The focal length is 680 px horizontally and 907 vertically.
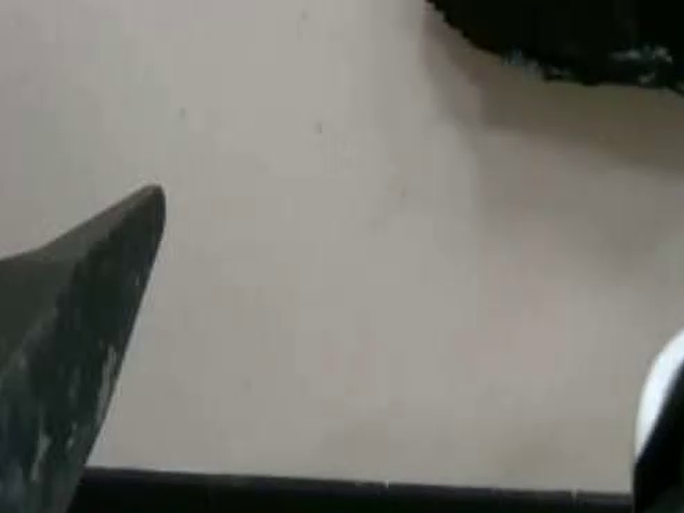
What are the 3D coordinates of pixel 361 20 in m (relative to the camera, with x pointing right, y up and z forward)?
(0.015, 0.140, 0.528)

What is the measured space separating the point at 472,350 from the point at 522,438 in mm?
101

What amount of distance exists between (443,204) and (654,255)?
20.3 cm

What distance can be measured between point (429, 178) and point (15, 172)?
1.119 feet

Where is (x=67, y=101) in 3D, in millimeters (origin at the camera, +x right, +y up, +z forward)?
(-217, 93, 550)

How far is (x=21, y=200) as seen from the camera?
0.580 metres

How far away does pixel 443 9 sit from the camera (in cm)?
49.7

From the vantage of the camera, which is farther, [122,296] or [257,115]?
[257,115]

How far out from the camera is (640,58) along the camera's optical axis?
467 mm

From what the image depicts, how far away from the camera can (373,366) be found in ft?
2.131

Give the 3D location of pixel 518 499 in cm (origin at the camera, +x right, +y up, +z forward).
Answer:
(18.5, -19.0, 71.2)

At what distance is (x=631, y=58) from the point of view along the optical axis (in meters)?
0.468

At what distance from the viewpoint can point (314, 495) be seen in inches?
27.45

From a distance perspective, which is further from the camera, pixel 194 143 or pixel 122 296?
pixel 194 143

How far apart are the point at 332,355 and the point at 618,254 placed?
0.273 metres

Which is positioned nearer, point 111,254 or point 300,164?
point 111,254

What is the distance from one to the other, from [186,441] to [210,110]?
0.848 ft

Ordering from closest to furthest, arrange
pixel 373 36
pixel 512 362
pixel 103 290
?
pixel 103 290 → pixel 373 36 → pixel 512 362

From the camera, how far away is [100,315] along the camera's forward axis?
99 mm

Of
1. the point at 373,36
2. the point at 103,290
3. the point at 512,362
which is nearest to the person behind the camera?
the point at 103,290

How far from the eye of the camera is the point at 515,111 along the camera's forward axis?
0.559 m

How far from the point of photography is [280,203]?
0.585 m

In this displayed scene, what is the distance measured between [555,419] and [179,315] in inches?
14.69
